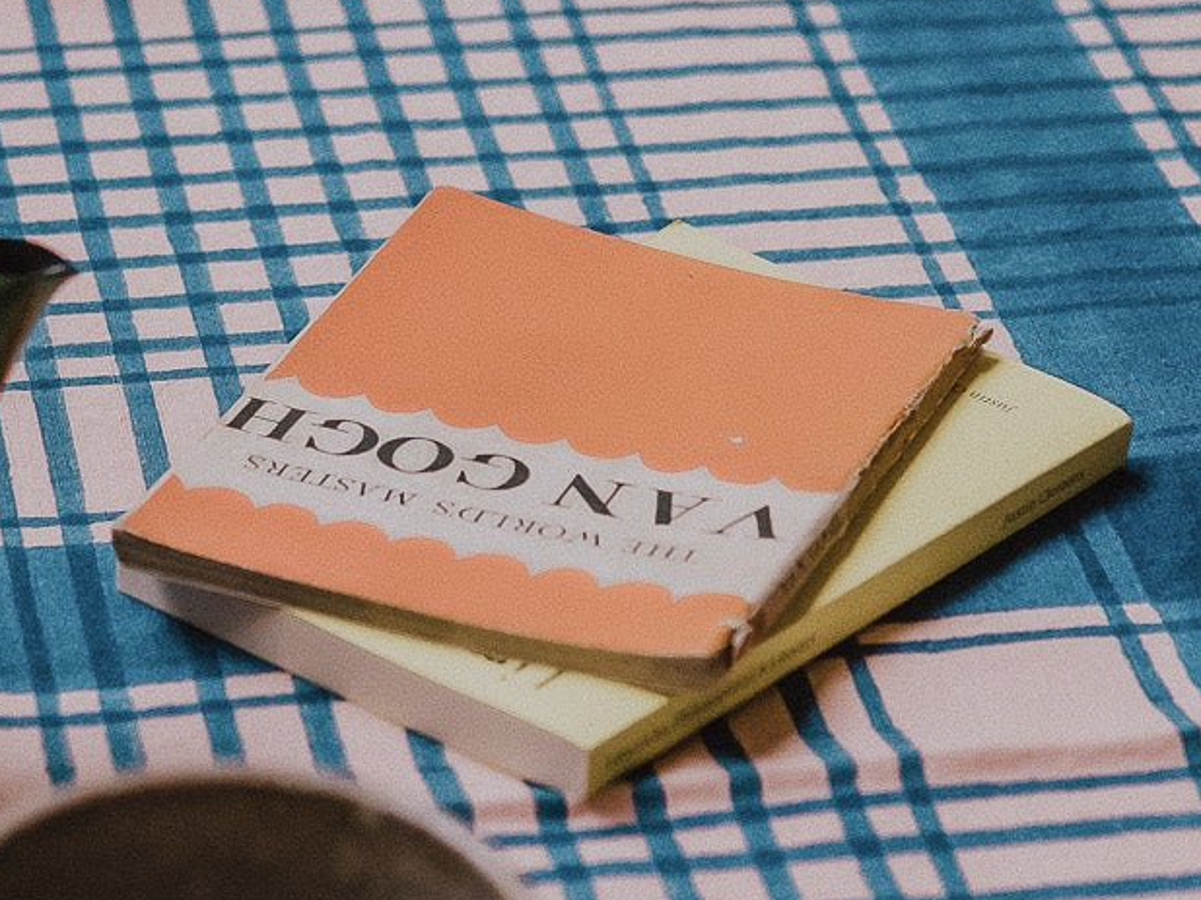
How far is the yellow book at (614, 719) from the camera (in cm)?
82.1
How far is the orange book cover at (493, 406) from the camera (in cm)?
86.6
